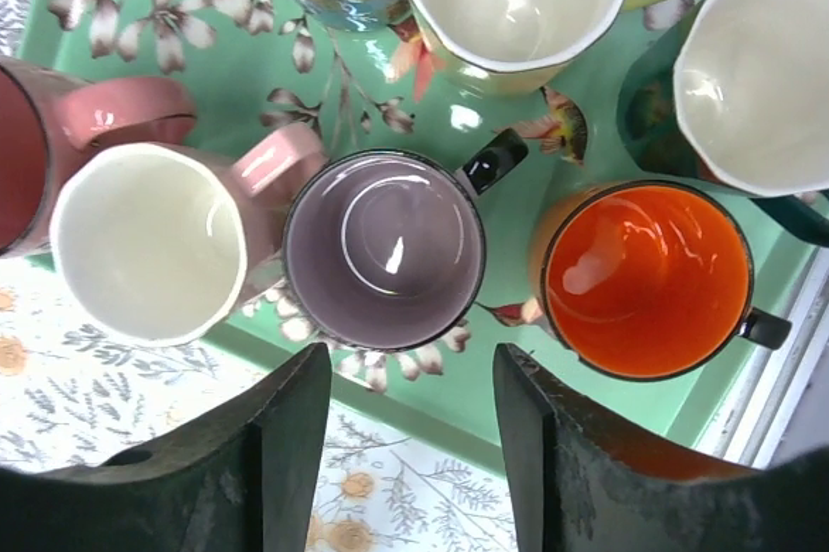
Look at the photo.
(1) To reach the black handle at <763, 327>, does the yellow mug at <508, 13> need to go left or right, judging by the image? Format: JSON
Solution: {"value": "right"}
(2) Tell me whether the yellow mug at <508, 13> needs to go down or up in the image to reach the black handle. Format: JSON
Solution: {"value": "down"}
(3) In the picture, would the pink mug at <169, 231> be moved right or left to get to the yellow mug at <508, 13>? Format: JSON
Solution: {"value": "right"}
